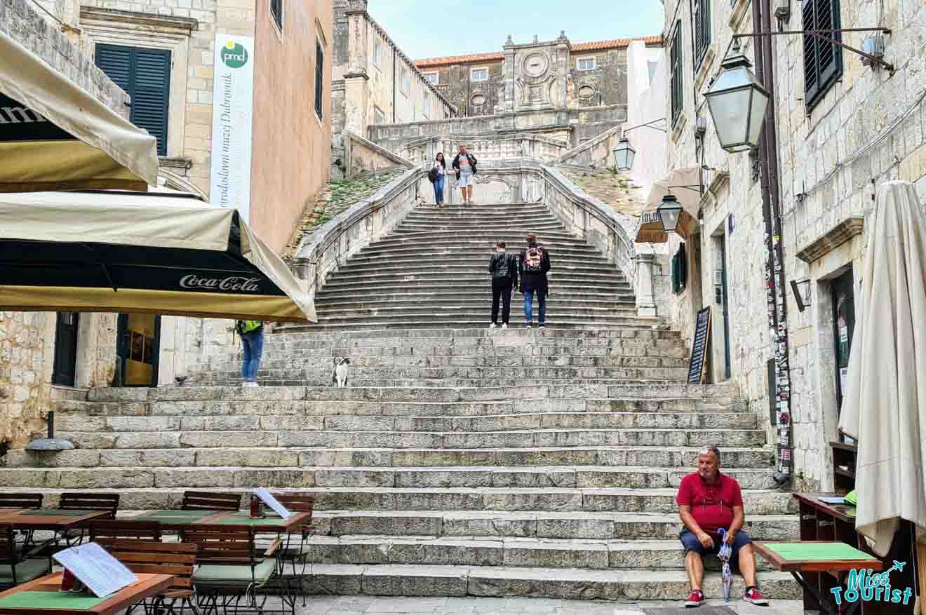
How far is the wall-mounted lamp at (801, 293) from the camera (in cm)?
869.5
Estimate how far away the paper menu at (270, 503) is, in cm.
662.5
